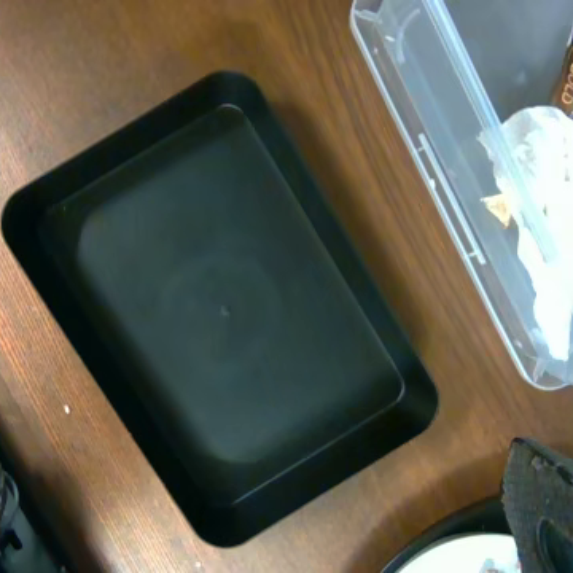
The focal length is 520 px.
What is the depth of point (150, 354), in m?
0.368
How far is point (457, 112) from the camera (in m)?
0.341
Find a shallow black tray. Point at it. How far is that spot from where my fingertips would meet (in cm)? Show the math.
Where the fingertips would meet: pixel (253, 471), depth ≈ 9.5 cm
Shallow black tray: pixel (180, 245), depth ≈ 36.5 cm
Forward = object depth - fingertip depth = 36.5 - 9.5 = 27.0 cm
Right of the fingertips ≈ -5.4 cm
Down from the fingertips ≈ -6.4 cm
Total distance = sqrt(forward^2 + right^2 + down^2) = sqrt(27.0^2 + (-5.4)^2 + (-6.4)^2) = 28.3 cm
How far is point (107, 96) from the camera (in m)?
0.357
